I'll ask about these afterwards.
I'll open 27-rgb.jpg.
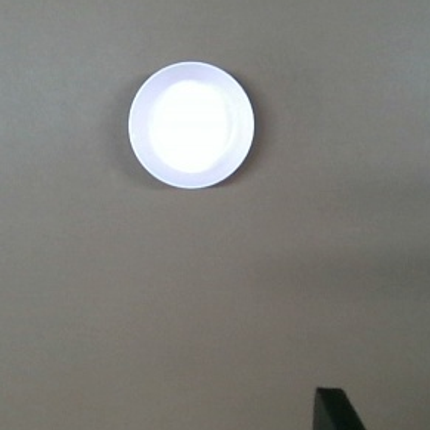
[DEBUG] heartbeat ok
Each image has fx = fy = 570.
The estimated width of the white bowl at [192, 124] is 124 mm.
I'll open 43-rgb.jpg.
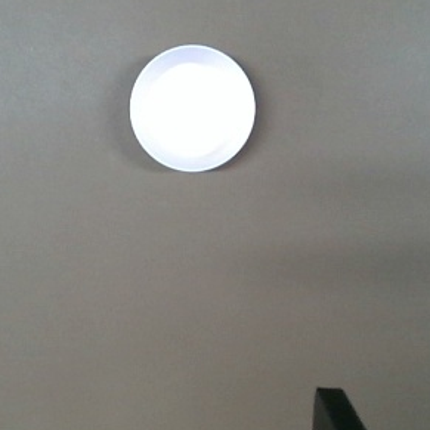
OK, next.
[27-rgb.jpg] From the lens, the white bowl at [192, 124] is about 582 mm away.
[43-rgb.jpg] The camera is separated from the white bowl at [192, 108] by 585 mm.
